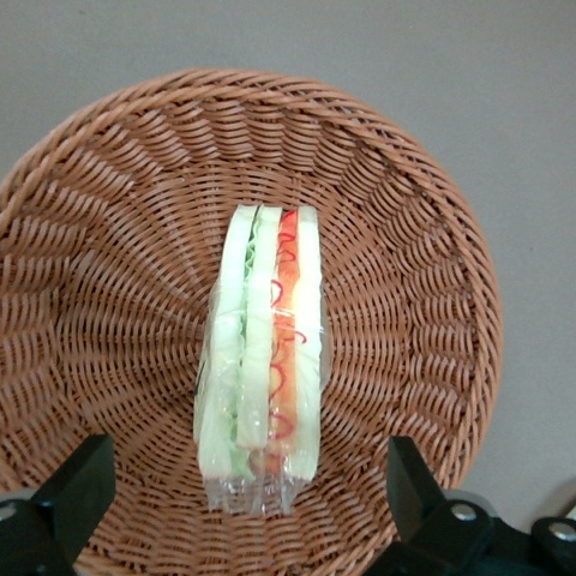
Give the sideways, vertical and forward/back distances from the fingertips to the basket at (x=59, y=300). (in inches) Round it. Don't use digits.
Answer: five inches to the left, then one inch up, then five inches forward
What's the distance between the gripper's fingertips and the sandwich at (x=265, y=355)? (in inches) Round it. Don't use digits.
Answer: two inches
